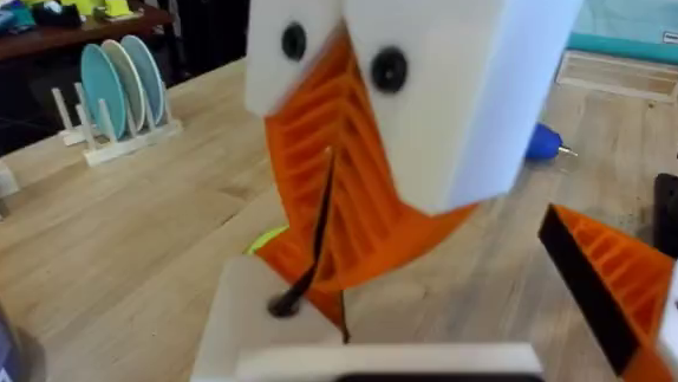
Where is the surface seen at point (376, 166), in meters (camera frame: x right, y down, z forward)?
(0.011, -0.007, 0.130)

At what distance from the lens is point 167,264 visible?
1.285ft

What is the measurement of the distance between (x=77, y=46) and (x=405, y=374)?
1757 millimetres

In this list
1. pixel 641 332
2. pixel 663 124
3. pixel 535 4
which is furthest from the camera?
pixel 663 124

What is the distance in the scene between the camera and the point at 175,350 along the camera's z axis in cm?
32.1

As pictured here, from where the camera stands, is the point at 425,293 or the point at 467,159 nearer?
the point at 467,159

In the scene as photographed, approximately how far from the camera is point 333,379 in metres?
0.089

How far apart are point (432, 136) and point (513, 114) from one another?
0.065 feet

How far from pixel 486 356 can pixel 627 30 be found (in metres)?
0.814

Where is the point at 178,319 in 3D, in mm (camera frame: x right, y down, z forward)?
(-128, 103, 344)

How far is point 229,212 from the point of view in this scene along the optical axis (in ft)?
1.492

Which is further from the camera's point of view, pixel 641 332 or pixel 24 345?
pixel 24 345

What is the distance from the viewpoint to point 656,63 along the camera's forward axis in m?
0.700

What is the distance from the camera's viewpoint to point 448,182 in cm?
10.4

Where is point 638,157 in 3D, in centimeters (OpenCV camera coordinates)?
(39.2, -4.3, 56.0)

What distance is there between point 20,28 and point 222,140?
1143mm

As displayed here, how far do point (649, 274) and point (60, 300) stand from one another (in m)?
0.401

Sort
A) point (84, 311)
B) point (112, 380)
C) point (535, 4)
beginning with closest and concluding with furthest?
point (535, 4) → point (112, 380) → point (84, 311)

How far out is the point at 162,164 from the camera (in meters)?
0.525

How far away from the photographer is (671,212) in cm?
42.0

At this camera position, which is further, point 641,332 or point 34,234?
point 34,234

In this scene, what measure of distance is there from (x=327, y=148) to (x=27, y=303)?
0.341 meters

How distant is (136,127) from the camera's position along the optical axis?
21.33 inches
